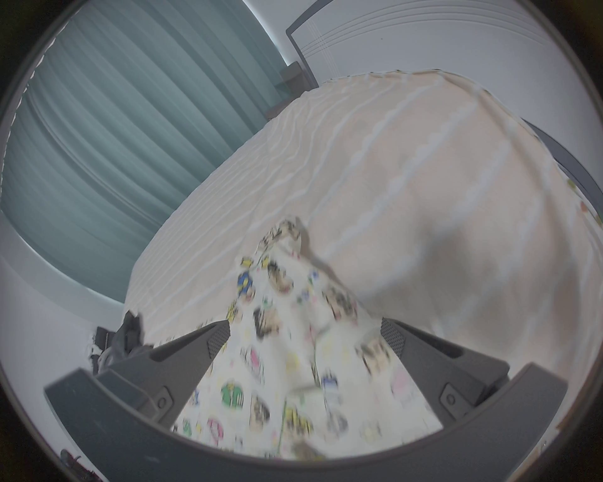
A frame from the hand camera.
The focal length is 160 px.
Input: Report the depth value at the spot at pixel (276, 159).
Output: 44.9 cm
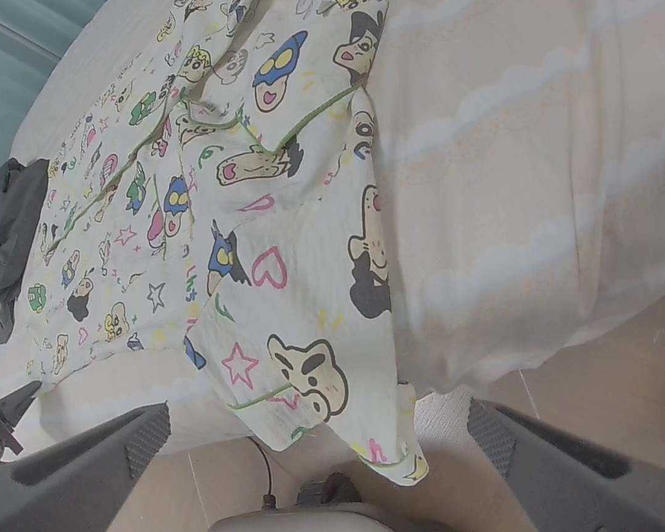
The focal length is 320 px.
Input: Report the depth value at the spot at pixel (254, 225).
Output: 16.9 cm
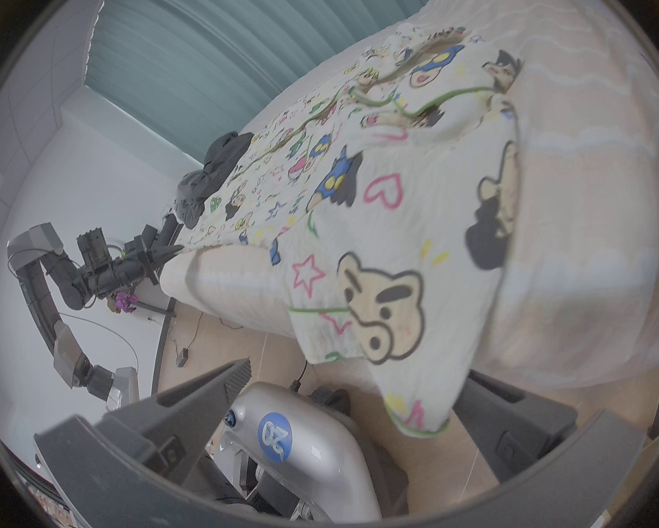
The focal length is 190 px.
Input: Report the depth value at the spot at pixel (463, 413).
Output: 5.4 cm
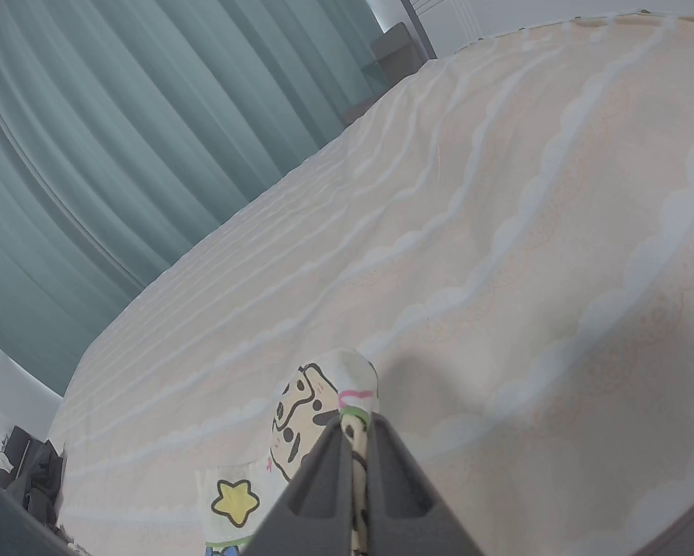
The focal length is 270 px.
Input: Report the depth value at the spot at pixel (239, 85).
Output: 90.9 cm
